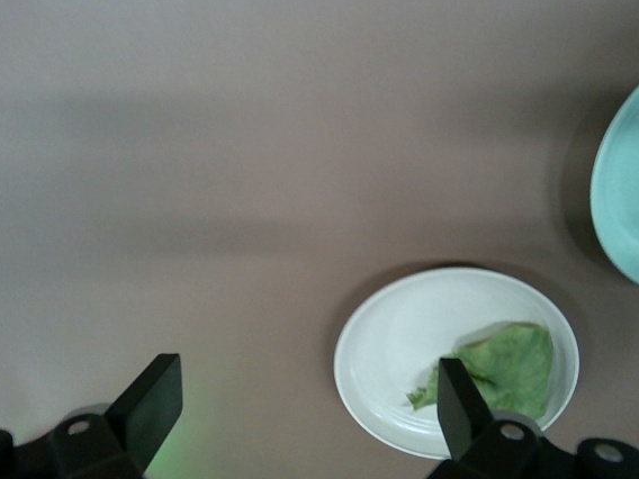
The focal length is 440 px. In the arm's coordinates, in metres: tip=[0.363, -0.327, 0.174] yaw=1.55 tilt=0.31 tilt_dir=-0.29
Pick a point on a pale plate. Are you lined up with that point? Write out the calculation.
Pale plate: pixel (428, 313)
Where the gripper would land: (344, 202)
Offset right in the picture ≈ 0.070 m
Offset up in the picture ≈ -0.097 m
Picture right, in the arm's axes = (cos(yaw), sin(yaw)) = (cos(1.55), sin(1.55)) = (0.021, 1.000)
Picture up, in the arm's axes = (-sin(yaw), cos(yaw)) = (-1.000, 0.021)
Move = offset right × picture right + offset up × picture up = 0.070 × (0.021, 1.000) + (-0.097) × (-1.000, 0.021) = (0.098, 0.068) m
Goal = tip + move = (0.363, -0.327) + (0.098, 0.068) = (0.461, -0.259) m
Distance to move = √(0.098² + 0.068²) = 0.119 m
Lined up (within 0.02 m)? 0.119 ≥ 0.02, so no
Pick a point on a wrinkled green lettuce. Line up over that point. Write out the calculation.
Wrinkled green lettuce: pixel (507, 365)
Where the gripper would land: (344, 202)
Offset right in the picture ≈ 0.135 m
Offset up in the picture ≈ -0.131 m
Picture right, in the arm's axes = (cos(yaw), sin(yaw)) = (cos(1.55), sin(1.55)) = (0.021, 1.000)
Picture up, in the arm's axes = (-sin(yaw), cos(yaw)) = (-1.000, 0.021)
Move = offset right × picture right + offset up × picture up = 0.135 × (0.021, 1.000) + (-0.131) × (-1.000, 0.021) = (0.134, 0.132) m
Goal = tip + move = (0.363, -0.327) + (0.134, 0.132) = (0.497, -0.195) m
Distance to move = √(0.134² + 0.132²) = 0.188 m
Lined up to begin with (within 0.02 m)? 0.188 ≥ 0.02, so no
